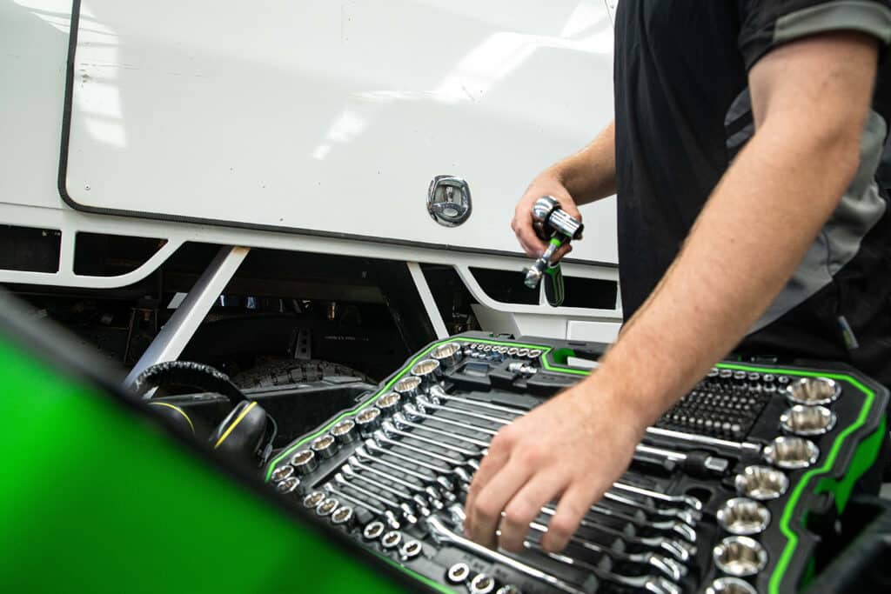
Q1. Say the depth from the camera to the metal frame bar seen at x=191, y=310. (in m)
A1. Looks like 1.61 m.

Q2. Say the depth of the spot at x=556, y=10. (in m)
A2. Looks like 2.11 m.

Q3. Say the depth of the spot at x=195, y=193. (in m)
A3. Looks like 1.57 m.

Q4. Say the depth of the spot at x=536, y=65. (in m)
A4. Looks like 2.05 m.

